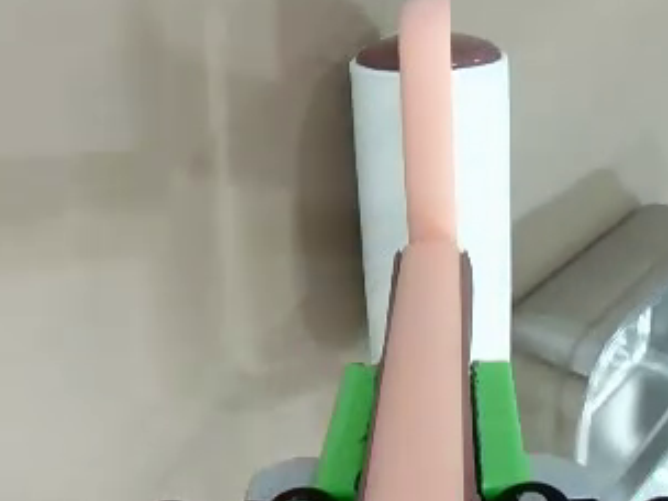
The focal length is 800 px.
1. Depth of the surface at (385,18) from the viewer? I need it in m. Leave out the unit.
0.235
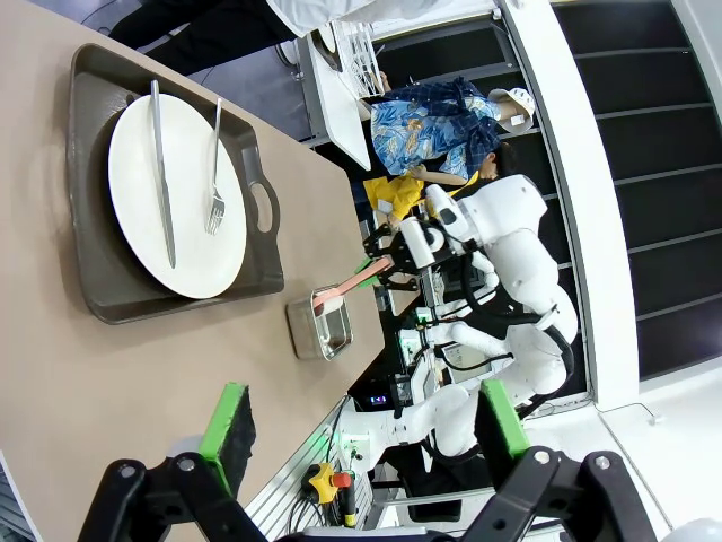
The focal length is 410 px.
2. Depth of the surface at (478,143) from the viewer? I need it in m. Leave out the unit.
1.838
